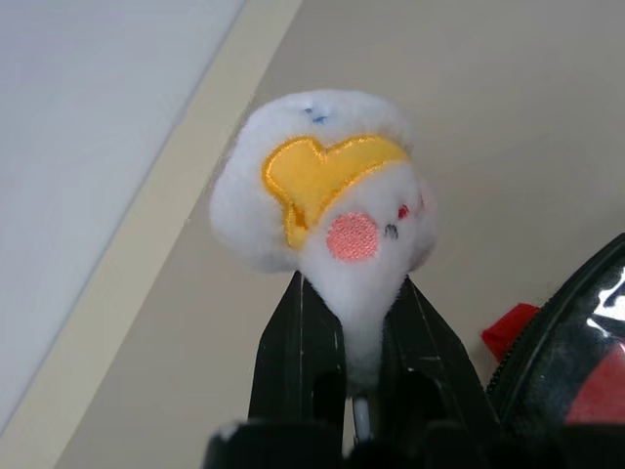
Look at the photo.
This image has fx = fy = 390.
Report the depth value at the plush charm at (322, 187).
7.4 centimetres
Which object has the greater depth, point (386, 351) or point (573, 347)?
point (573, 347)
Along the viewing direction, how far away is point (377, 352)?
6.9 centimetres
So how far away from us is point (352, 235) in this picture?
6.8 centimetres
